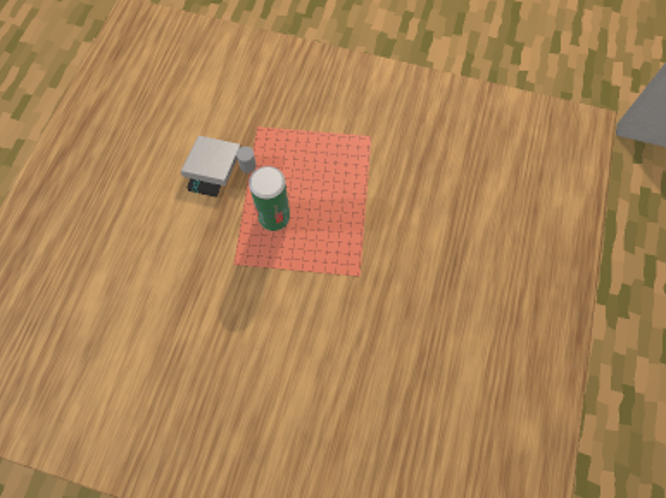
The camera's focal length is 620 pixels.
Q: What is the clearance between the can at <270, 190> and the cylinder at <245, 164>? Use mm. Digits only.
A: 66
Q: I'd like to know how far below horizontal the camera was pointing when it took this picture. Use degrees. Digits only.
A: 70
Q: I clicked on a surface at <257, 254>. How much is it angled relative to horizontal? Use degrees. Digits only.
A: 0
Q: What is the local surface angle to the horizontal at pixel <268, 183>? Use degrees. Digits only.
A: 1
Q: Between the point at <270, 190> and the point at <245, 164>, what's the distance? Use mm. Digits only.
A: 151
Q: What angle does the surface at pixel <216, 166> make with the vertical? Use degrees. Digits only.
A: 77
